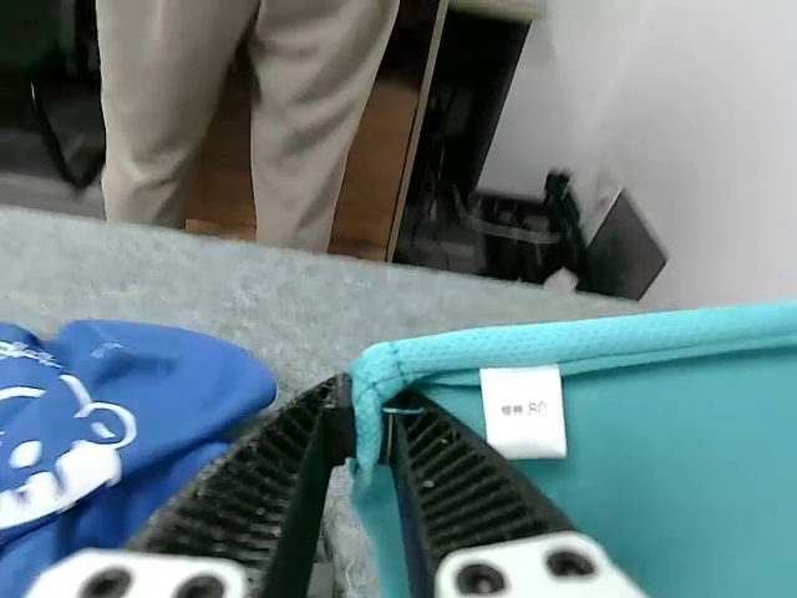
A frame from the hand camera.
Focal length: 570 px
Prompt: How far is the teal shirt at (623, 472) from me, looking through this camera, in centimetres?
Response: About 14.3 centimetres.

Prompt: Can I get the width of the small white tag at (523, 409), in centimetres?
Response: About 1.8 centimetres.

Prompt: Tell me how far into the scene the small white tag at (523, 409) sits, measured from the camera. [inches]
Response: About 5.1 inches.

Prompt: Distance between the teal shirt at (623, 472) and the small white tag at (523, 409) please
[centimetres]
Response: About 3.7 centimetres.

